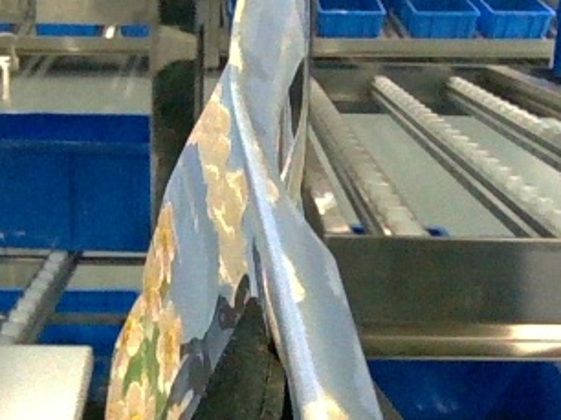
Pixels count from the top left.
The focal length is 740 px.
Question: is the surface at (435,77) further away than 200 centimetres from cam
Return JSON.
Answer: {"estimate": false}

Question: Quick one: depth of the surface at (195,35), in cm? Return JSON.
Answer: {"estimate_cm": 55.8}

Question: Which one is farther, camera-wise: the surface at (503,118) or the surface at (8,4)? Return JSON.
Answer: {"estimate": "surface at (503,118)"}

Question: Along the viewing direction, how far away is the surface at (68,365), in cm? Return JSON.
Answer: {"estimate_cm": 66.7}

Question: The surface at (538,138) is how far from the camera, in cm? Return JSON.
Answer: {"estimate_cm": 103.7}

